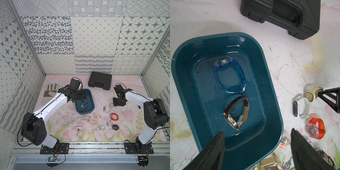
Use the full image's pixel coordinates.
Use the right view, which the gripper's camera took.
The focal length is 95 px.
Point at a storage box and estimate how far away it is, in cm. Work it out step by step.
Location: (185, 82)
Endpoints: (186, 115), (273, 86)
Apparent size = √((273 - 186)² + (115 - 86)²) = 92 px
Actual size ≈ 16.5 cm
Depth = focal length · actual size / apparent size = 95 · 16.5 / 92 = 17.0 cm
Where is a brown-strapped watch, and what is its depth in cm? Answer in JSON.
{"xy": [232, 121], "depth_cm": 20.8}
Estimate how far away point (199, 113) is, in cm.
19.4
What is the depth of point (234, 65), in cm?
24.2
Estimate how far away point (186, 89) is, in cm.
16.4
